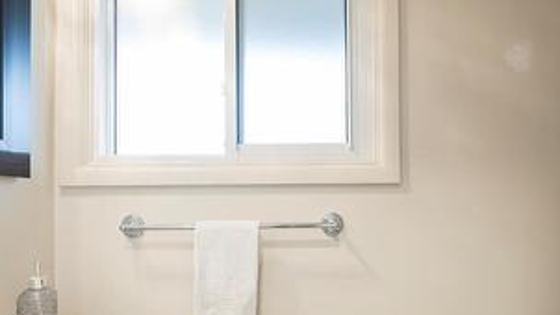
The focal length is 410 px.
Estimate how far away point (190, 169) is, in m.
1.147
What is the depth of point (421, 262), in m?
1.162
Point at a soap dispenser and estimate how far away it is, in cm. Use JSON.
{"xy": [36, 312], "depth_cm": 91.0}
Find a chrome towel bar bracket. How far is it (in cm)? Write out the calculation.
Position in the image: (323, 225)
Opposite edges: (119, 226), (343, 225)
Size in pixels = √((343 − 119)² + (226 − 225)²) = 224 px
Real size ≈ 62.6 cm
Depth = focal length × real size / size in pixels = 410 × 62.6 / 224 = 114.6 cm
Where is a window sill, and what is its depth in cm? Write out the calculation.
Position in the image: (229, 173)
Opposite edges: (58, 180), (399, 173)
Size in pixels = √((399 − 58)² + (180 − 173)²) = 341 px
Real size ≈ 95.9 cm
Depth = focal length × real size / size in pixels = 410 × 95.9 / 341 = 115.3 cm
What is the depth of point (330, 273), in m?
1.159
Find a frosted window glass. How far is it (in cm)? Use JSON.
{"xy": [169, 39], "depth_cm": 122.6}
